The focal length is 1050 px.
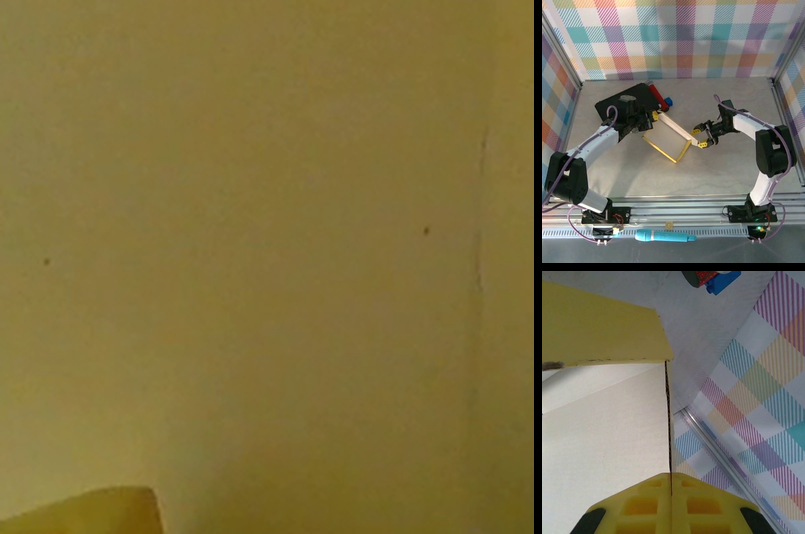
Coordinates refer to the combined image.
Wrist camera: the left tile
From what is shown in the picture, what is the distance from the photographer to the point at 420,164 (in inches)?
3.26

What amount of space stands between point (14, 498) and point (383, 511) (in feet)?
0.144

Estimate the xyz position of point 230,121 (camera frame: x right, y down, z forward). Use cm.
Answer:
(-0.3, -1.3, 9.3)

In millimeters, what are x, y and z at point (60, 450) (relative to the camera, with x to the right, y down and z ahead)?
(-20, 18, 110)

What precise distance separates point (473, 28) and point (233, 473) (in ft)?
0.148

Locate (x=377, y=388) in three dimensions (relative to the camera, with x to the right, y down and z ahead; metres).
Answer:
(0.009, 0.010, 0.087)

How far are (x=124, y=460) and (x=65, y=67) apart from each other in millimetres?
38

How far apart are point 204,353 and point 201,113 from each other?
22 millimetres

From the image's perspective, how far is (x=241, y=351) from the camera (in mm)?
95

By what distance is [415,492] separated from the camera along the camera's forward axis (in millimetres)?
86

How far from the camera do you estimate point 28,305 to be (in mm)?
110

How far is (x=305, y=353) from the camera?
0.091m

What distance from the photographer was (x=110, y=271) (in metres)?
0.103

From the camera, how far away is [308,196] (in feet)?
0.293

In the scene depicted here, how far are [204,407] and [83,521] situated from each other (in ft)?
0.052

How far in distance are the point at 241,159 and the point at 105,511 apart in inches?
1.22

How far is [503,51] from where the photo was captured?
79mm

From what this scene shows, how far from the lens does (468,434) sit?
83 millimetres
